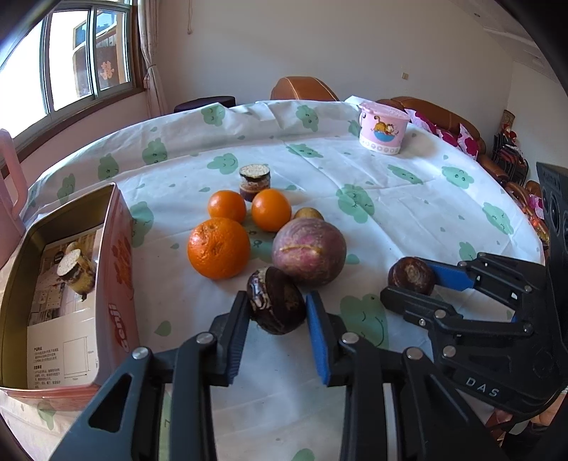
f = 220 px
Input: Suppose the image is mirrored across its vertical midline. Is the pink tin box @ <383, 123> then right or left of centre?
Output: left
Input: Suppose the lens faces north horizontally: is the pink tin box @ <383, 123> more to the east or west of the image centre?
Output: east
